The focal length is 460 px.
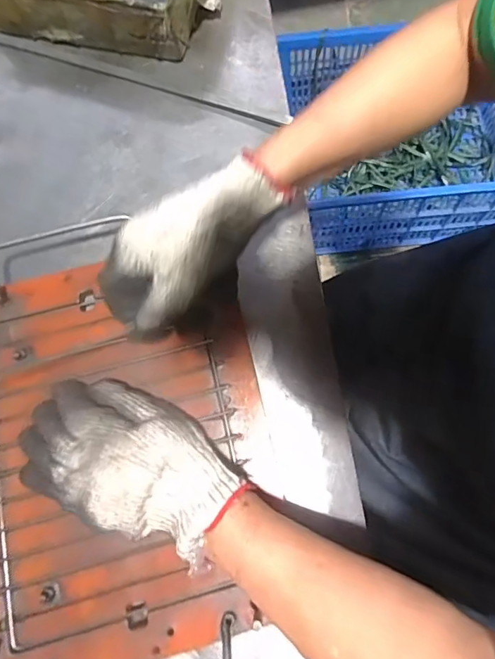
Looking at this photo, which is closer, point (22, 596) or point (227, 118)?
point (22, 596)

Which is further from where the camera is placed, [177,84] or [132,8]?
[177,84]

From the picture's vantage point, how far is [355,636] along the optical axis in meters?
0.26

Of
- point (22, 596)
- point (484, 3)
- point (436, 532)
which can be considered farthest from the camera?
point (436, 532)

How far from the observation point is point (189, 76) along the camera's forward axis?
45.3cm

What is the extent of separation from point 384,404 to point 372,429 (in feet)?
0.12

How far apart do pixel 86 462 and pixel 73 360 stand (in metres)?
0.10

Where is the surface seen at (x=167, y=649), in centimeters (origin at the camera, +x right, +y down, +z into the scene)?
(-5.4, 22.8, 37.2)

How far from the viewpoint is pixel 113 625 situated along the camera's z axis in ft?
1.24

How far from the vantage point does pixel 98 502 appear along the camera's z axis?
0.33m

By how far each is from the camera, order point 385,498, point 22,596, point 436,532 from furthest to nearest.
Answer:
point 385,498, point 436,532, point 22,596

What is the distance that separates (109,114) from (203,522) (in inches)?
15.05

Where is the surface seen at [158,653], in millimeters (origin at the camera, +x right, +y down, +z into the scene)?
(-60, 230, 371)

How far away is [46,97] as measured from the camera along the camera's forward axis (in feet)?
1.53

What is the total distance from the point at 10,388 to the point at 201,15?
0.40 meters

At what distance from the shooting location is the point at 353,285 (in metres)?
0.54

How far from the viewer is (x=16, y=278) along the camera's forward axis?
0.44 m

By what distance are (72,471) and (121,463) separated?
0.132 ft

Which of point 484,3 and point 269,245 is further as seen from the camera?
point 269,245

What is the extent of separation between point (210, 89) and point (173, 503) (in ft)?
1.24

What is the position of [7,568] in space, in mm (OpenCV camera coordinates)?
(-176, 174, 389)

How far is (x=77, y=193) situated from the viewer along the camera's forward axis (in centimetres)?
44.8

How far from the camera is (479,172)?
3.613 feet
